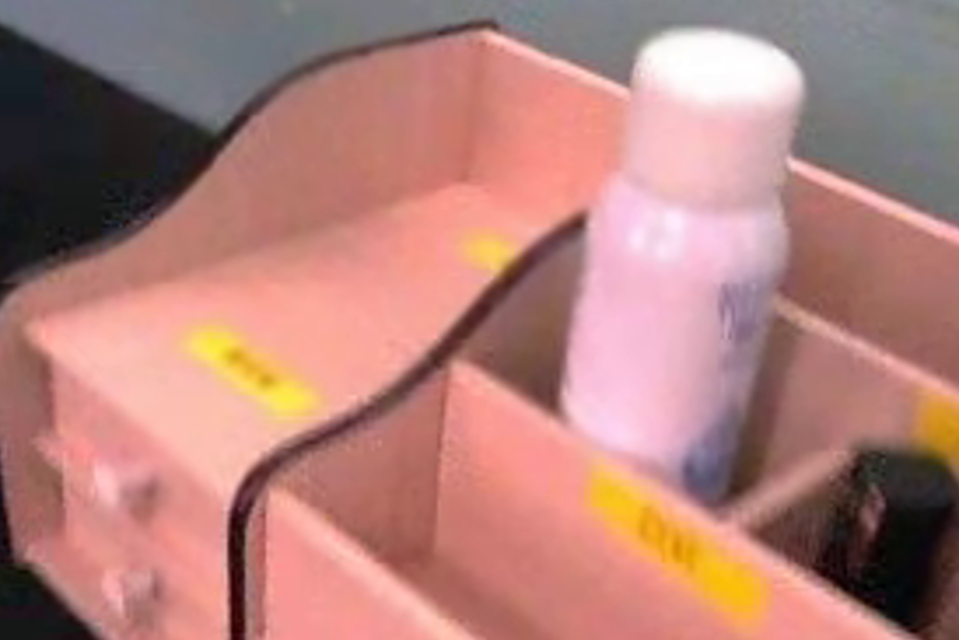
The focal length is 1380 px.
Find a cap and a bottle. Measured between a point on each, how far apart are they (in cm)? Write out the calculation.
Cap: pixel (712, 117), depth ≈ 27.3 cm
Bottle: pixel (691, 225), depth ≈ 28.6 cm
Difference in the image plane ≈ 2.0 cm
Depth difference = 28.6 - 27.3 = 1.3 cm
Total distance = sqrt(difference in the image plane^2 + depth difference^2) = sqrt(2.0^2 + 1.3^2) = 2.4 cm
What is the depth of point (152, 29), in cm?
71.6
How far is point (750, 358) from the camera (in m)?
0.308
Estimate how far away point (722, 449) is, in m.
0.320
